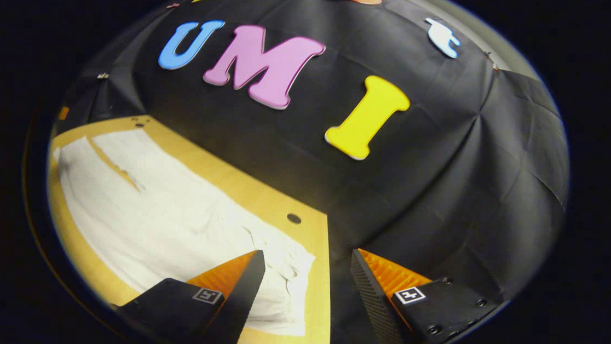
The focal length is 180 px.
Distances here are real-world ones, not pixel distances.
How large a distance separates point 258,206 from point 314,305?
36.5 cm

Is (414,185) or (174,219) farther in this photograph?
(414,185)

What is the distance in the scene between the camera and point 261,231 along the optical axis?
1.380 feet

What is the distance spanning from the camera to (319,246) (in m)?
0.494

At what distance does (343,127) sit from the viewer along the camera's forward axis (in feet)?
1.656

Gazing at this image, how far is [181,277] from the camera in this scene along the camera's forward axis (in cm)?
18.6

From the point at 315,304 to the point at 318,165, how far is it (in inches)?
18.16

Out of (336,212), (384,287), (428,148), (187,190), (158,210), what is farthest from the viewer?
(336,212)

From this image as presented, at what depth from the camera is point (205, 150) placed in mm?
613

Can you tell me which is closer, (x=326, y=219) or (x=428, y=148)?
(x=428, y=148)

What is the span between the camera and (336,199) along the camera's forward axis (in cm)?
64.0

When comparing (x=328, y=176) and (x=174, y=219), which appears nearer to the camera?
(x=174, y=219)

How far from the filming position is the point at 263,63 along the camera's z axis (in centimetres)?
43.3

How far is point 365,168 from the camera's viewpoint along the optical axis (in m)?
0.565

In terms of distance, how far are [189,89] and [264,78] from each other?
0.318m

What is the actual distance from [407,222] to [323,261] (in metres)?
0.411

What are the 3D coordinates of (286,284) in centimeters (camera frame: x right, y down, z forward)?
(-4.0, 26.0, 29.1)

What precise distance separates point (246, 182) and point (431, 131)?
69.7 cm

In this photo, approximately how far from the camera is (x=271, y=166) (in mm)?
608

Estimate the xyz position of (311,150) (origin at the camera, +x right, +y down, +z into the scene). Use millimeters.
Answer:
(18, -77, 558)

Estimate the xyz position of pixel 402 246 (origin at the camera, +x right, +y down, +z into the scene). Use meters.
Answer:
(0.422, 0.361, 0.614)

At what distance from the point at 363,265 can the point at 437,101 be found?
64.1cm

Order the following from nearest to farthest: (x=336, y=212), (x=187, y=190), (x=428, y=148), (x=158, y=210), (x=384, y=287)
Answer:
1. (x=384, y=287)
2. (x=158, y=210)
3. (x=187, y=190)
4. (x=428, y=148)
5. (x=336, y=212)
